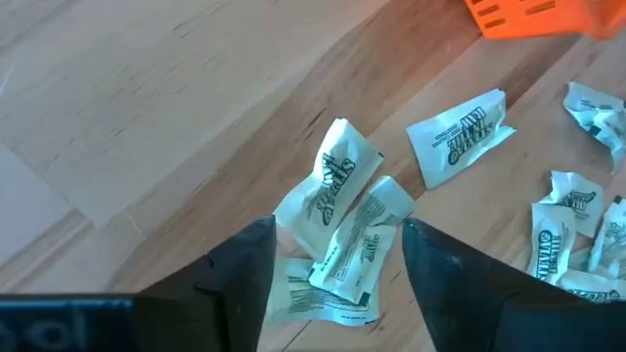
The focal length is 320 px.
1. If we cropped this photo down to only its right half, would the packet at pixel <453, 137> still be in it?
yes
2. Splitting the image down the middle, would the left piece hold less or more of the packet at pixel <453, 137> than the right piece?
less
